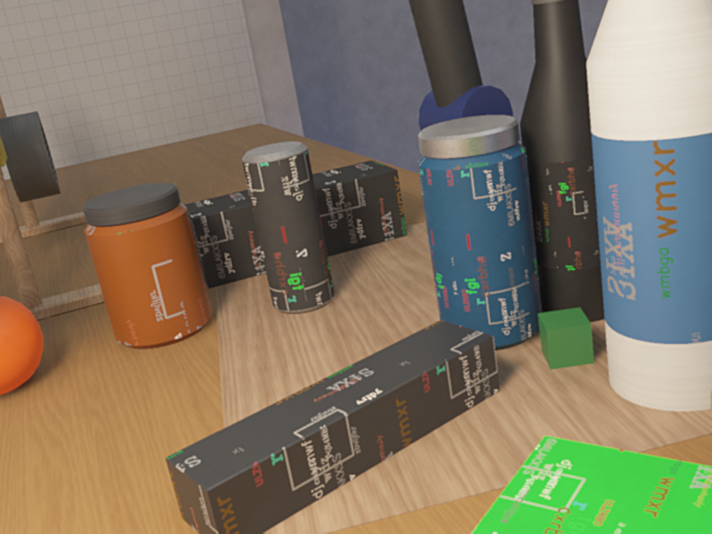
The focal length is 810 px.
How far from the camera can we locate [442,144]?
19.81 inches

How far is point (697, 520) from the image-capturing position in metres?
0.260

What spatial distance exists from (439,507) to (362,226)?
0.436m

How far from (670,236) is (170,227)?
373 millimetres

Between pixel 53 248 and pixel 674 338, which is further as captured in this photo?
pixel 53 248

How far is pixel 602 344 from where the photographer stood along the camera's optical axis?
528mm

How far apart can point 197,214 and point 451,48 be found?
28.8 centimetres

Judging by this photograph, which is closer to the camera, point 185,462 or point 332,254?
point 185,462

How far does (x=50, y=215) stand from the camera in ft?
3.973

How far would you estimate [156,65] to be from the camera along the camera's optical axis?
1.670 metres

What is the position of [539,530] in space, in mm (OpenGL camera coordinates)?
(60, -87, -267)

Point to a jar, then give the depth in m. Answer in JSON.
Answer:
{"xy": [147, 265], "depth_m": 0.623}

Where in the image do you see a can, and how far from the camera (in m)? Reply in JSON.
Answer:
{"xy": [289, 226], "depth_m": 0.639}

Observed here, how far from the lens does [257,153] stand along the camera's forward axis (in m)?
0.635

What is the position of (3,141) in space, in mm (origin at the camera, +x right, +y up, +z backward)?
(-413, 146, -951)

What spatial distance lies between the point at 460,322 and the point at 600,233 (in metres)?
0.127

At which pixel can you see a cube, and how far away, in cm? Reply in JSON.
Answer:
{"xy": [566, 338], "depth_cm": 50.1}

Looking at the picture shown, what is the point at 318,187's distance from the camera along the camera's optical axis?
78.1 centimetres

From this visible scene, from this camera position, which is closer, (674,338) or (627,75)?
(627,75)

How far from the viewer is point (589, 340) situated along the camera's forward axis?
1.644 feet
